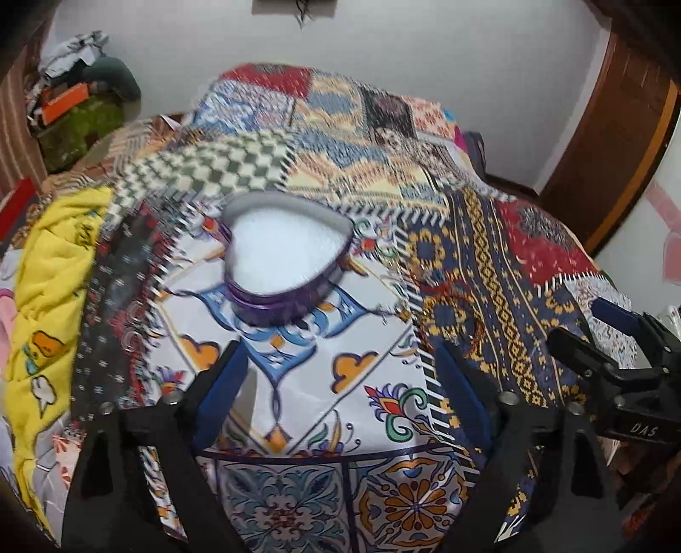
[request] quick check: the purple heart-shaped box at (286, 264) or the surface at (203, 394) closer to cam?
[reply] the surface at (203, 394)
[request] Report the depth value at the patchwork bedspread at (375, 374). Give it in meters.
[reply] 0.153 meters
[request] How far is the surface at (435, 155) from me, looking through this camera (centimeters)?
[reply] 56.1 centimeters
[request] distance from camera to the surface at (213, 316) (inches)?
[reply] 6.1 inches
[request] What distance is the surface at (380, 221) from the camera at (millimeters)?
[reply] 240 millimeters
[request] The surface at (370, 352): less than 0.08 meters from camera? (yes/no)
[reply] no
